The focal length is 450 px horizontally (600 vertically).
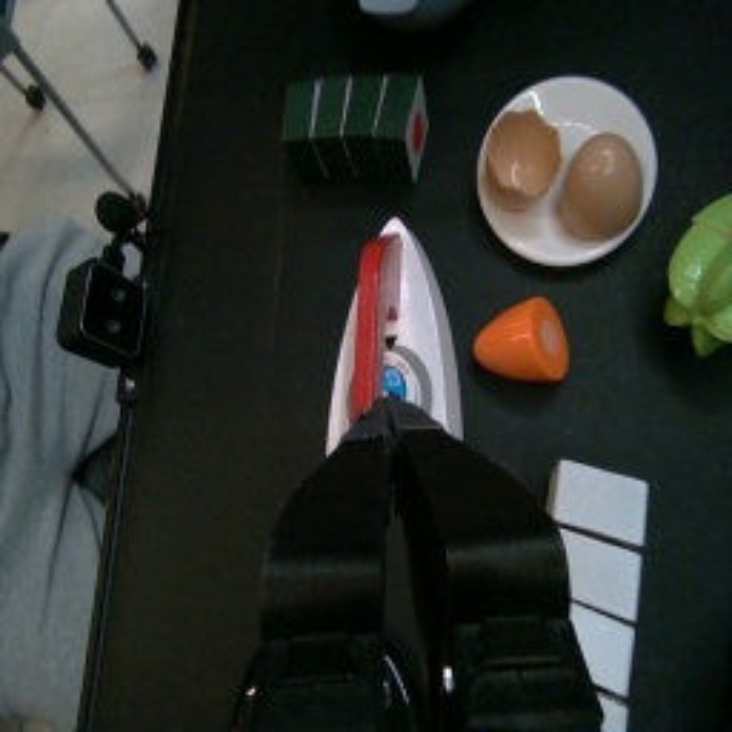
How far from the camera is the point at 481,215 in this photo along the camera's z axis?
0.29 meters

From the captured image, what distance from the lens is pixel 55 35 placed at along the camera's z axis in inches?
62.59

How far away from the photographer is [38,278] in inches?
20.71

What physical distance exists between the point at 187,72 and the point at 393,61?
199mm

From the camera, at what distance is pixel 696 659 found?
0.684 feet

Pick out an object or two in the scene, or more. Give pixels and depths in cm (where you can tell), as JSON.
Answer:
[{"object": "iron", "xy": [393, 310]}, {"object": "green block", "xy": [358, 127], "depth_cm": 28.8}, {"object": "white block", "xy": [604, 530], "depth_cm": 19.8}]

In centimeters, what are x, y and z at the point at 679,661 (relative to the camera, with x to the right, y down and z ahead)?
(14.7, 10.5, 21.0)

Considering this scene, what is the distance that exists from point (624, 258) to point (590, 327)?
0.04 m

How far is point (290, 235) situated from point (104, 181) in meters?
1.25

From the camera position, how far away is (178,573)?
11.41 inches

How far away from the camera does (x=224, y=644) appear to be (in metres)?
0.27

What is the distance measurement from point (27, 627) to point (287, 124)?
1.656 ft

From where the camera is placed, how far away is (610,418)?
0.24 meters

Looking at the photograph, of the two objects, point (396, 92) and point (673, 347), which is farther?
point (396, 92)

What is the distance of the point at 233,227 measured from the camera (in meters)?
0.35

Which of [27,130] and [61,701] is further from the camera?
[27,130]

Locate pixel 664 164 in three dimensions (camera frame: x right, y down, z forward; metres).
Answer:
(0.178, -0.090, 0.267)

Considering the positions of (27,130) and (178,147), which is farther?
(27,130)
